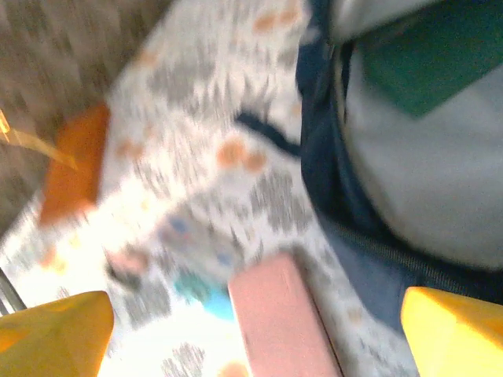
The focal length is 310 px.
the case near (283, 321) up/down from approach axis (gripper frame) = 13.3 cm down
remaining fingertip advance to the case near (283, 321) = 11.1 cm
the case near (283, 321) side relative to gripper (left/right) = right
